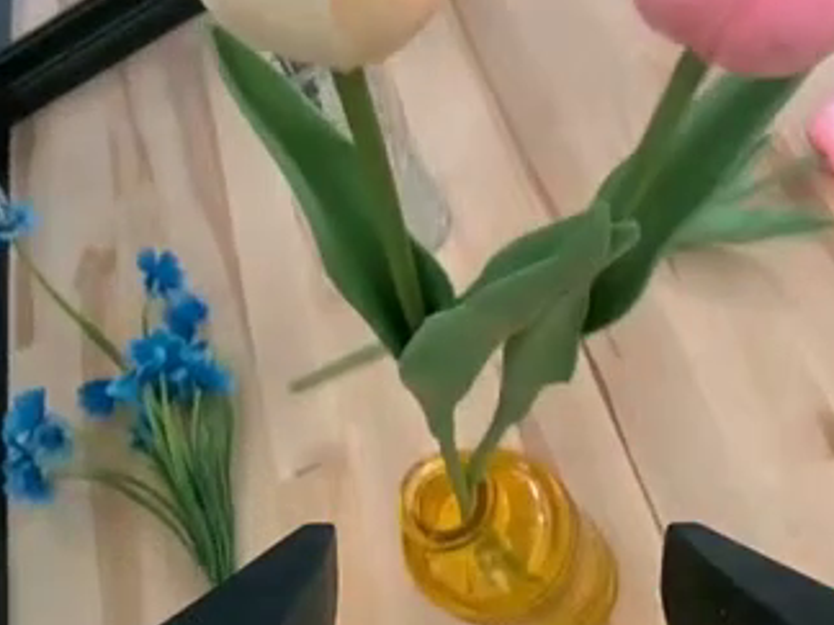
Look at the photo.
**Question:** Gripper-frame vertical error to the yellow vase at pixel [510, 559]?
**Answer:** 3.4 inches down

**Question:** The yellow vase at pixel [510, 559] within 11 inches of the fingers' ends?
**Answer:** yes

